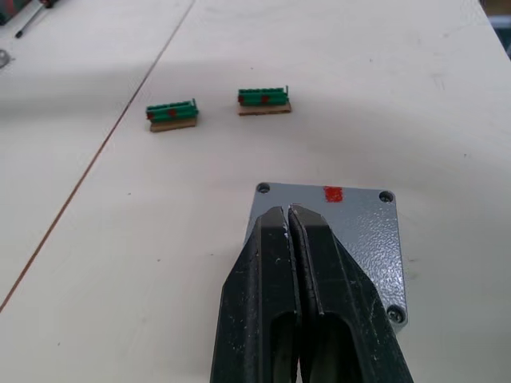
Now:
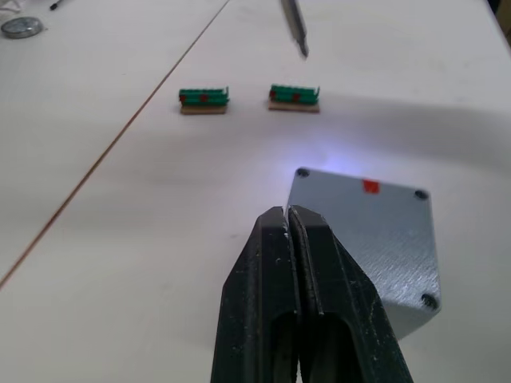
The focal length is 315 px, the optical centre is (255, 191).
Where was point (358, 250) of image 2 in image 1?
hidden
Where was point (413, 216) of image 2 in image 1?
[377, 222]
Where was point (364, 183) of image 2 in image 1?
[326, 191]
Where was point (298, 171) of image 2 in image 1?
[259, 186]
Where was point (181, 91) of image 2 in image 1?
[148, 109]
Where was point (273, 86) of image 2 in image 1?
[240, 91]
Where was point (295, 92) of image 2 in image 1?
[262, 94]
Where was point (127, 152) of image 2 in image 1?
[100, 180]
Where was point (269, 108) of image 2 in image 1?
[239, 114]
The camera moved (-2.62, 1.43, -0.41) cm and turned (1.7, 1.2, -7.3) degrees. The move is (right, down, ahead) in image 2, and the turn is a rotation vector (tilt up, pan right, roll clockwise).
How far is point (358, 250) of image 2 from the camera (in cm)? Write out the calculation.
In image 1: hidden, so can't triangulate
Estimated depth ~ 14.8 cm
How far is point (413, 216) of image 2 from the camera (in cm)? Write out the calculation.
In image 1: (377, 222)
Lens distortion: small
With the camera's turn undone = (377, 222) rotated by (-1.7, -1.2, 7.3) degrees = (364, 246)
Parallax in x = 364 - 413 = -49 px
Pixels from centre = 364 - 255 = 109 px
Depth = (focal length * move right - pixels from centre * move ahead) / parallax = (315 * (-2.62) - 109 * (-0.41)) / (-49) = (-825.3 - (-44.69)) / (-49) = -780.61 / (-49) = 15.9 cm
